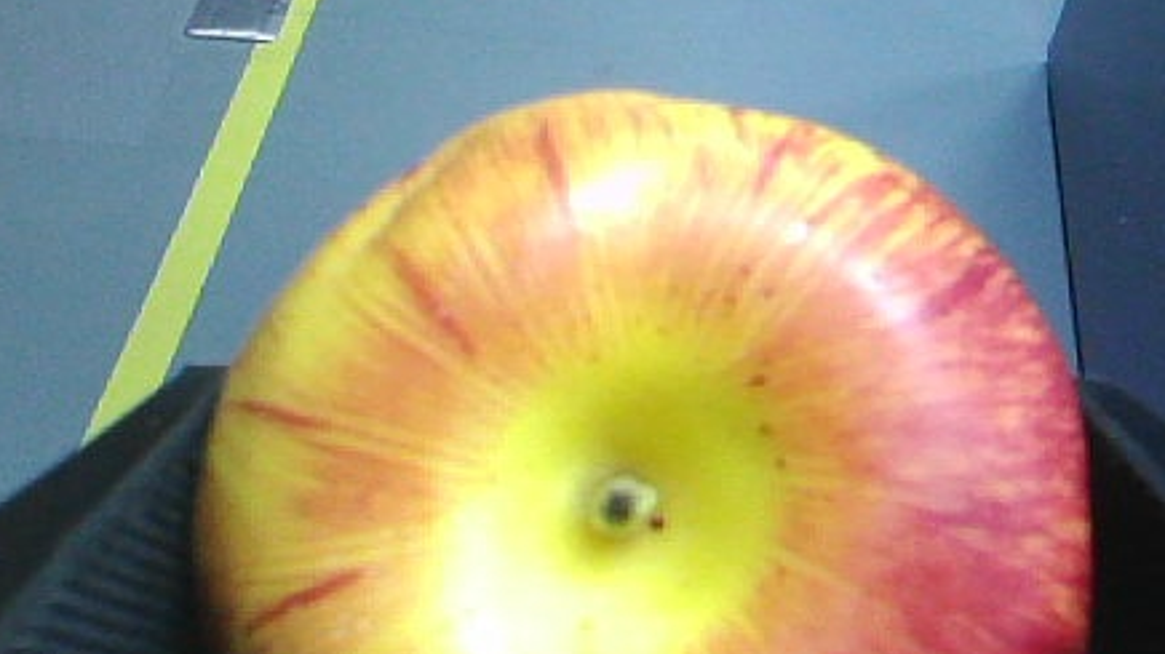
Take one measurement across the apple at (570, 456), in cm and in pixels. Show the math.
Real span ≈ 7.1 cm
Endpoints: (207, 456), (1083, 456)
Apparent span = 1083 − 207 = 876 px
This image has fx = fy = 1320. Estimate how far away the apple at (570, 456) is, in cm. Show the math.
Depth = focal length × real span ÷ apparent span = 1320 × 7.1 ÷ 876 = 10.7 cm
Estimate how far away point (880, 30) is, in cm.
173.5
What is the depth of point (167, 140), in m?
1.603
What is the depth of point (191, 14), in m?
1.747
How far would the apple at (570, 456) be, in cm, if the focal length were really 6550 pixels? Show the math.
Depth = focal length × real span ÷ apparent span = 6550 × 7.1 ÷ 876 = 53.1 cm
